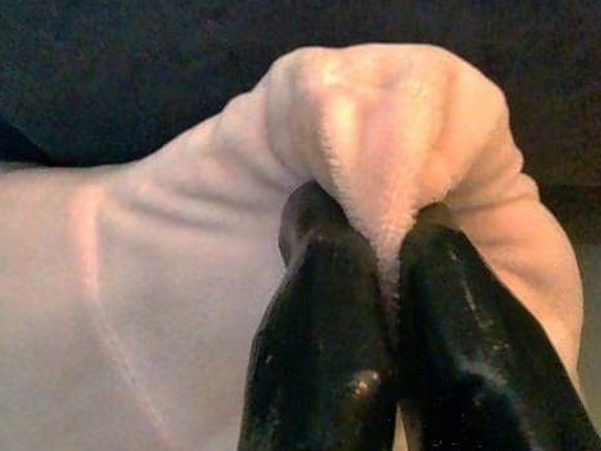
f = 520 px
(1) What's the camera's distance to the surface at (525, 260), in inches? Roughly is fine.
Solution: 5
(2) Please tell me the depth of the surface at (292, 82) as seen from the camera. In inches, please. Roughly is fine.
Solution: 4
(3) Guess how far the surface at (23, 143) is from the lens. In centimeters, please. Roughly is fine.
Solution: 19
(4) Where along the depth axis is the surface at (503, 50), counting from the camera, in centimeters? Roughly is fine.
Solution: 13
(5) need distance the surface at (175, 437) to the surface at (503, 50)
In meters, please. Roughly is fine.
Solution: 0.13
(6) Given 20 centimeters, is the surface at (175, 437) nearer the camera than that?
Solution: yes
